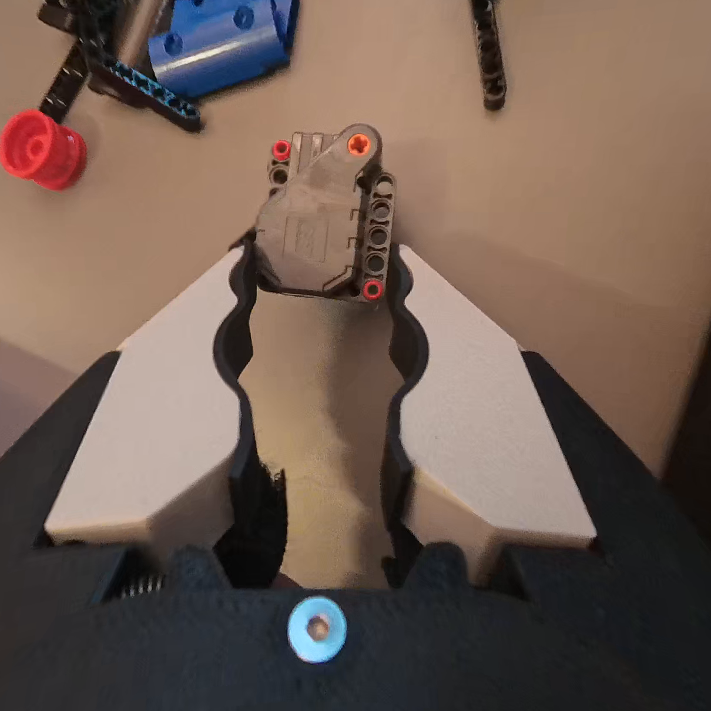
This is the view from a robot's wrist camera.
What's farther from the viewpoint: the red wheel at pixel 41,150 or the blue panel at pixel 227,42? The red wheel is the farther one.
Give me the depth of the grey motor block at pixel 322,219. About 130 mm from the camera.
What's the as-the-crow-flies distance from the red wheel at pixel 41,150 to point 463,147? Just about 187 mm.
Next: depth of point 463,147 minus depth of point 193,523. About 96 mm further away.
